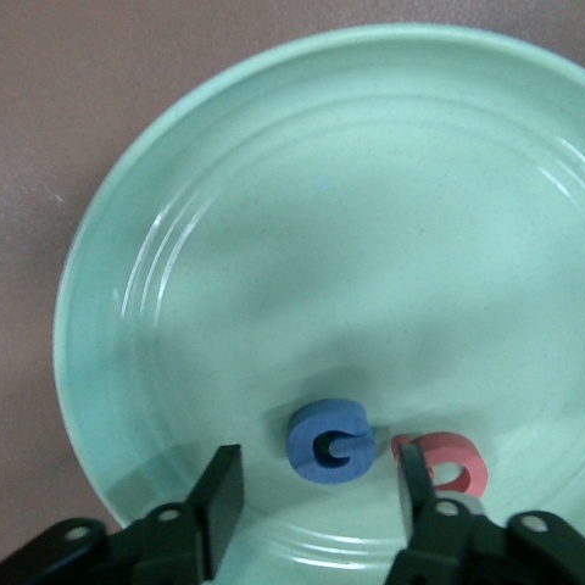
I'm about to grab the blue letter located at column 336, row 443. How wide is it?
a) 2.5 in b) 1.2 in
b) 1.2 in
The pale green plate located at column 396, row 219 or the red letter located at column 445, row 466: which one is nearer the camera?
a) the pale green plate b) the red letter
a) the pale green plate
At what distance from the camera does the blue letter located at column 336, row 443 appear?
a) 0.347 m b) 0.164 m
b) 0.164 m
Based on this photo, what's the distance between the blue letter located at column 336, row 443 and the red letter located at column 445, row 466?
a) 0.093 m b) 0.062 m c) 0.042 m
c) 0.042 m
